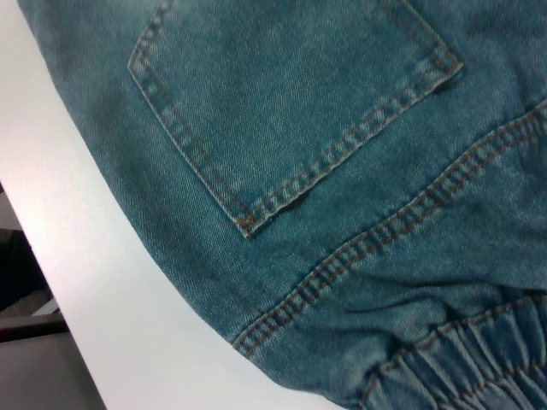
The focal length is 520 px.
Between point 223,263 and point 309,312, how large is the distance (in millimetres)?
45

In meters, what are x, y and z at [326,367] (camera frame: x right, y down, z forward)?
(0.019, 0.067, 0.215)

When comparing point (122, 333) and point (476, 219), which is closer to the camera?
point (476, 219)

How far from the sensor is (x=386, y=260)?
0.205 metres

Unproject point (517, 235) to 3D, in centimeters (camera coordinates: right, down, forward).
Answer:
(9.0, 1.1, 19.8)

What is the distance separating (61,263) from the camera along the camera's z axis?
268 mm

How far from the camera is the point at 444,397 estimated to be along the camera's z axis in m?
0.202

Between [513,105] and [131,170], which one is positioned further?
[131,170]

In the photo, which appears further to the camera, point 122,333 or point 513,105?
point 122,333

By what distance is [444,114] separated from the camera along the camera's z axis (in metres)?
0.210

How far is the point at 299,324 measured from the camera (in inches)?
8.57

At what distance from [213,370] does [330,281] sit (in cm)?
7.0

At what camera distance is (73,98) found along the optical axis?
269mm

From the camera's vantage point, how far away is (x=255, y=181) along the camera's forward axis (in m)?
0.233

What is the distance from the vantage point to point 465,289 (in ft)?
0.667

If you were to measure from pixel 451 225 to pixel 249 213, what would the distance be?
0.085 m

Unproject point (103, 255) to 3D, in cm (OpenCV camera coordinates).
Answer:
(-8.8, 2.5, 26.1)

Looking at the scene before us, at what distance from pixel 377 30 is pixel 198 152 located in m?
0.097

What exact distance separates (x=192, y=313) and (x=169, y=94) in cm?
10.7

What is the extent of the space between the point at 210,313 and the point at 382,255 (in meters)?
0.080

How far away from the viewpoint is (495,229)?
7.85 inches
